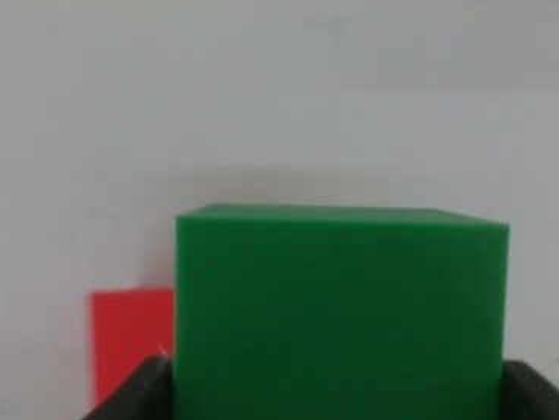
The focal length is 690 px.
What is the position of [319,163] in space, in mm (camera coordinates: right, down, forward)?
(16, -19, 277)

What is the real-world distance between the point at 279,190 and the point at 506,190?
0.09 metres

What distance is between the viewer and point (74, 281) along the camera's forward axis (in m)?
0.28

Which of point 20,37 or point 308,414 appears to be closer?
point 308,414

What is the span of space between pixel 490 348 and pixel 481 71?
19.3cm

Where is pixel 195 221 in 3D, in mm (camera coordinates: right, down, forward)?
(-14, 2, 111)

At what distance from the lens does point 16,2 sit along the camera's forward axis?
28.2cm

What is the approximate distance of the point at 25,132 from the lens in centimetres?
27.8

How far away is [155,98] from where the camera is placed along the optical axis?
10.86 inches

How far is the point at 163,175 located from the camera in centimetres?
27.3

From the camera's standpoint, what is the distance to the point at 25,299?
277 mm

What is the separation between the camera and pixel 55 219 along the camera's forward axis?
27.6 cm

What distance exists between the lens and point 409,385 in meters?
0.11

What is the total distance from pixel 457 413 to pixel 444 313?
0.01 m

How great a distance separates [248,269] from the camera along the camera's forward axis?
0.359 feet

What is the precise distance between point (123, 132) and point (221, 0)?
0.213ft

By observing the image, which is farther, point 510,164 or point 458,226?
point 510,164

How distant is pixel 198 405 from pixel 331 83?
19.1cm

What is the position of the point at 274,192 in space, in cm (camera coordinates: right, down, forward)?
(-0.2, -0.7, 27.5)

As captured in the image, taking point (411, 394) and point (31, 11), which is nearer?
point (411, 394)

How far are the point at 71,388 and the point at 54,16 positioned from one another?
0.15 meters
